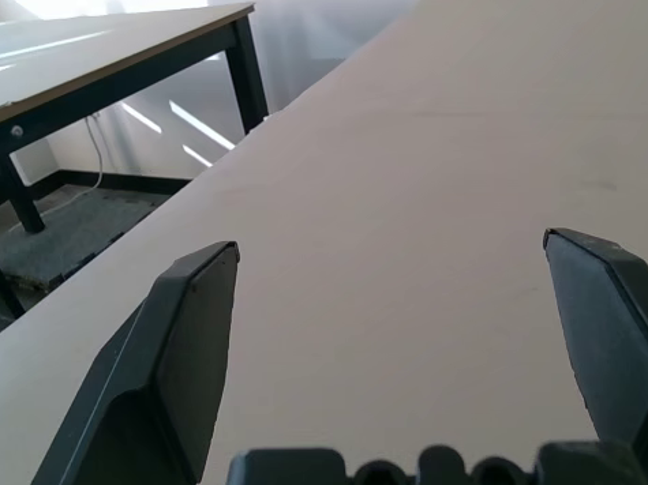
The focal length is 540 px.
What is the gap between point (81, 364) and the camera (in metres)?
0.279

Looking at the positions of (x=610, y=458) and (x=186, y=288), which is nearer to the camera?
(x=610, y=458)

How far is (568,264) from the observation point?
10.4 cm

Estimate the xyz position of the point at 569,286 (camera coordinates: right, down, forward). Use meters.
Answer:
(0.049, 0.009, 0.104)

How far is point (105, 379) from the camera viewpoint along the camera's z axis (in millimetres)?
80

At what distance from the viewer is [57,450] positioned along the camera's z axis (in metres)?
0.072

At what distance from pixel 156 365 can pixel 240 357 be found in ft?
0.619

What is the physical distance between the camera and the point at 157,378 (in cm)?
8.0

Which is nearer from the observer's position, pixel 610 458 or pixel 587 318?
pixel 610 458

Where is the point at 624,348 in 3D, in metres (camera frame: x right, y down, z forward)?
(0.048, 0.017, 0.082)

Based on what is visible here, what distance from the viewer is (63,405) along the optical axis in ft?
0.841

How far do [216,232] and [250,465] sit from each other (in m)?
0.323

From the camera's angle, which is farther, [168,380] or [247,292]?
[247,292]

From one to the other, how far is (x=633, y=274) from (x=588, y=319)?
0.043ft

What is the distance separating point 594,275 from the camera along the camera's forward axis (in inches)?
3.66

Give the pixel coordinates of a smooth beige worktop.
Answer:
(397, 162)

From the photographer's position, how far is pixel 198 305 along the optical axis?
0.100 metres
